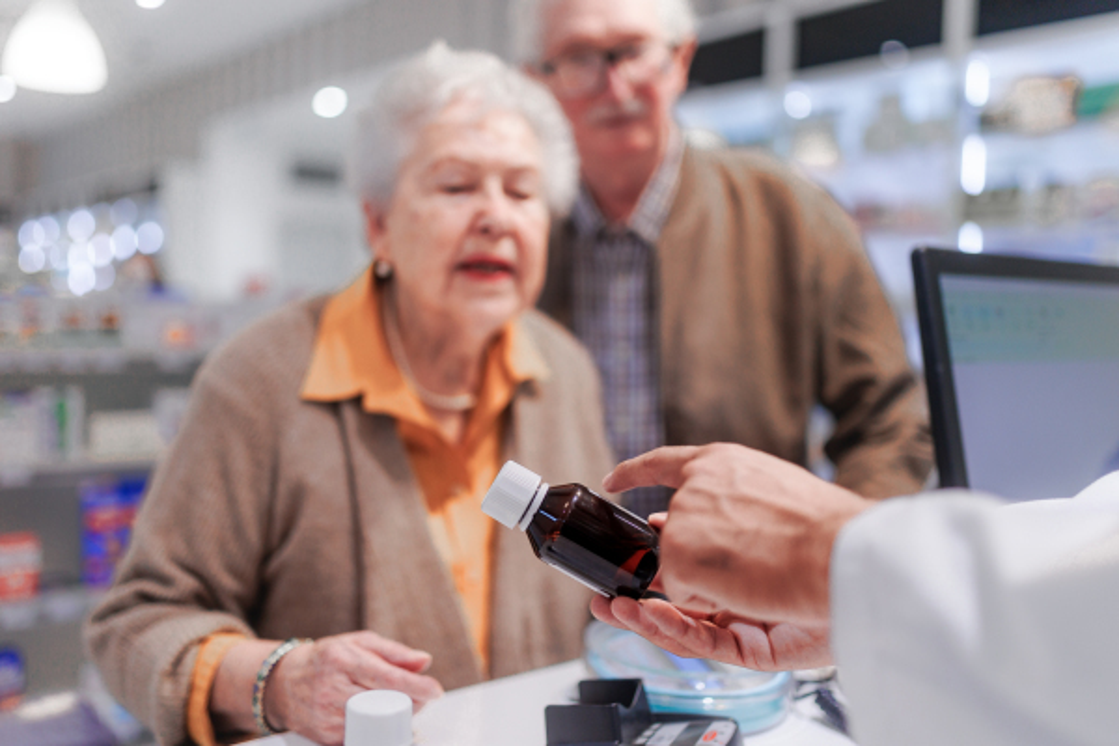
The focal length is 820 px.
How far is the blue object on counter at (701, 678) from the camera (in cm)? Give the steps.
Edge pixels: (584, 655), (789, 709)
True size ~ 23.5 cm
Size in the image = sqrt((789 - 584)**2 + (709 - 655)**2) = 212 px
Distance from the camera = focal length * true size / size in the image = 820 * 23.5 / 212 = 90.9 cm
